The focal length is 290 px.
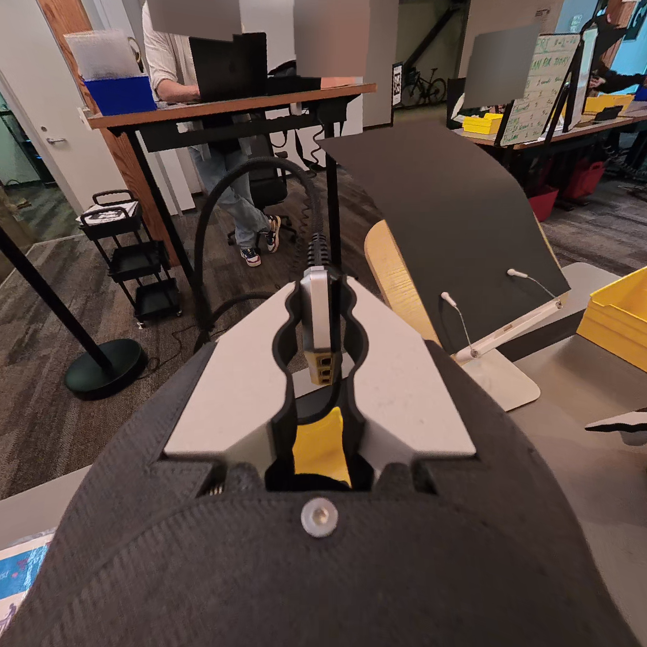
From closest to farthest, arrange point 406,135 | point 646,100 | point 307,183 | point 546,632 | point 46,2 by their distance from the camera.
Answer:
point 546,632 → point 307,183 → point 406,135 → point 46,2 → point 646,100

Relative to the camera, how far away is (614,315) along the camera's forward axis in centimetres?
56.6

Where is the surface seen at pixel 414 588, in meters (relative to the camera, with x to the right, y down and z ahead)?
(0.013, 0.037, 0.043)

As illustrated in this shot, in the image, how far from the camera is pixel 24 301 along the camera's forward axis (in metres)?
2.273

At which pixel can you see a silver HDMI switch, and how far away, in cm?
(317, 315), 12.8 cm

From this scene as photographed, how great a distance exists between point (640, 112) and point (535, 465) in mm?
3779

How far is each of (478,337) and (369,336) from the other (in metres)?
0.398

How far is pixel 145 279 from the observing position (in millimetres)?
2386

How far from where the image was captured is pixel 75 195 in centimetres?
301.4

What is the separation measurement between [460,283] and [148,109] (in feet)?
4.385

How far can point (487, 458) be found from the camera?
6.3 centimetres

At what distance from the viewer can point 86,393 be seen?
1461 mm

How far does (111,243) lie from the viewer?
301.2 cm

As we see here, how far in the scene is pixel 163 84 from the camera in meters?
1.398

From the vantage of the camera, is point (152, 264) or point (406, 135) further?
point (152, 264)

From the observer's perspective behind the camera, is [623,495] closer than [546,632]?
No

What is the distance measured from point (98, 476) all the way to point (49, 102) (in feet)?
13.177

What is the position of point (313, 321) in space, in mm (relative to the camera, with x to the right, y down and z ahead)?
(-4, -1, 129)
